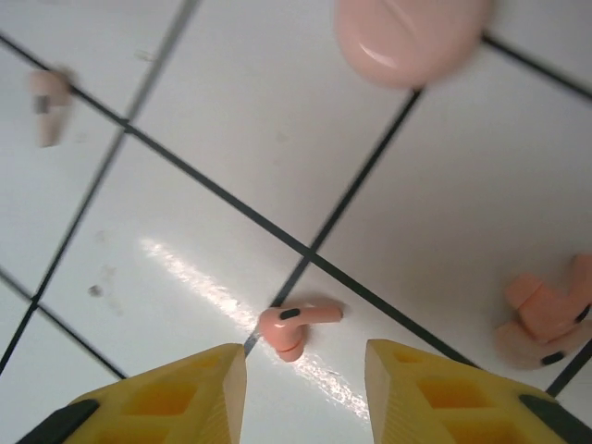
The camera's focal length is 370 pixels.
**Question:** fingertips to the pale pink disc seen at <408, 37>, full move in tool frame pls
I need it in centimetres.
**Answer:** 3.3 cm right, then 7.4 cm up, then 6.1 cm forward

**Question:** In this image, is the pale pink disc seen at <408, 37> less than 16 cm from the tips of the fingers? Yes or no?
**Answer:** Yes

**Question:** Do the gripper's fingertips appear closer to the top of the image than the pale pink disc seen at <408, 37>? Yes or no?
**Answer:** No

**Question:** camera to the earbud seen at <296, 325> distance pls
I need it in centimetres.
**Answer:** 13.8 cm

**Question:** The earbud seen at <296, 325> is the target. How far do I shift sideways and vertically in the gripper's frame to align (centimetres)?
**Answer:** 0.2 cm left, then 2.3 cm down

